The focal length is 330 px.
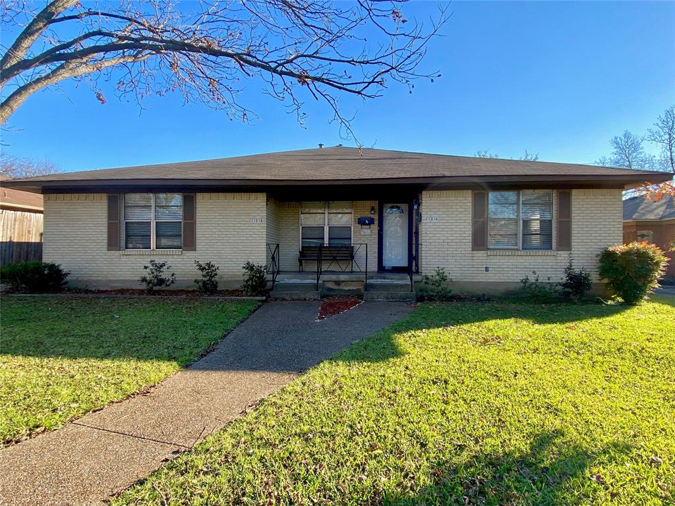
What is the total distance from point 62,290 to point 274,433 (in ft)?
31.1

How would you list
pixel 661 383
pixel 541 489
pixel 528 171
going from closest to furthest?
pixel 541 489
pixel 661 383
pixel 528 171

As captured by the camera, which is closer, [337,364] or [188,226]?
[337,364]

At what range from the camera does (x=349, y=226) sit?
34.7 ft

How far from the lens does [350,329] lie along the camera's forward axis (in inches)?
227

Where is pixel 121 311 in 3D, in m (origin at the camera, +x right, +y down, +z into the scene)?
(-4.52, 1.22, 6.90)

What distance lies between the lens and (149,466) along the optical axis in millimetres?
2223

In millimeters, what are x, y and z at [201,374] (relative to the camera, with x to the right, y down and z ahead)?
(-1580, 1412, 3822)

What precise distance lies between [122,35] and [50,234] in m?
7.82

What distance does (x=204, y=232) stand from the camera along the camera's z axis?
9148 mm

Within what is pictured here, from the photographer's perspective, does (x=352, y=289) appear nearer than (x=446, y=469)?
No

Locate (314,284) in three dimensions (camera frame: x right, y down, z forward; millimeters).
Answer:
(-621, 831, 8742)

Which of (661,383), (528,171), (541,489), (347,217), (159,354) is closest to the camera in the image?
(541,489)

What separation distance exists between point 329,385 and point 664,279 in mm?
17619

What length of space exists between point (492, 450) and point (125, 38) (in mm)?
5578

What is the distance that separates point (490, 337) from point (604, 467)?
298 centimetres

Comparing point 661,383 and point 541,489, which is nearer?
point 541,489

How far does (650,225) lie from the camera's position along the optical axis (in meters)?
15.7

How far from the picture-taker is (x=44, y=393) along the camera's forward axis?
3.22 metres

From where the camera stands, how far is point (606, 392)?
10.6 ft

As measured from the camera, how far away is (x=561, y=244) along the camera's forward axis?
848 cm

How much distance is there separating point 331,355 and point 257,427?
186 cm

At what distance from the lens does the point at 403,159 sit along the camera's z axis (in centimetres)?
1095
